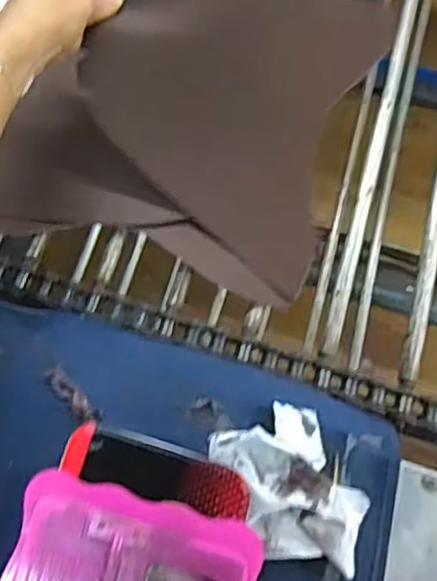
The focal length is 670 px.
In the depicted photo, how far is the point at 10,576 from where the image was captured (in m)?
0.283

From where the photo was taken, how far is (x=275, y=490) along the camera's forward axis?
39.8 centimetres

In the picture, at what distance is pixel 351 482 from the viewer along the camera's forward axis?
450mm

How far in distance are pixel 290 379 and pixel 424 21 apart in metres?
0.724

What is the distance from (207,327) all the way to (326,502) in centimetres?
15.0

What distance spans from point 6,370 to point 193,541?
0.623 ft

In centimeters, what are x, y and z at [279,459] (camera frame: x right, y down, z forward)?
(3.2, 9.7, 40.2)

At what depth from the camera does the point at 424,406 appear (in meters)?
0.503

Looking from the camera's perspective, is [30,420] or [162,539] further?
[30,420]

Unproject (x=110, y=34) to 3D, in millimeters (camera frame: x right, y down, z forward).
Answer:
(-82, -195, 492)

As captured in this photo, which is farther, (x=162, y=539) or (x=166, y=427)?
(x=166, y=427)

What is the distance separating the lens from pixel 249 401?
0.458 meters

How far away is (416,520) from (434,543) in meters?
0.016

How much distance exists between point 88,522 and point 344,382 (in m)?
0.252

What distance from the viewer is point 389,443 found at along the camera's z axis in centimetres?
47.0

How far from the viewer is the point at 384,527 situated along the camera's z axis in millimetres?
445

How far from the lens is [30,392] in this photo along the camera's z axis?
428 millimetres

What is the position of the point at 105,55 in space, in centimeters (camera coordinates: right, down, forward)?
(-8.7, -17.9, 49.2)

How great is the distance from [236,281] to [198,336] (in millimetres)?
54

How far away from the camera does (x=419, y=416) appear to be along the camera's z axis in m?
0.498
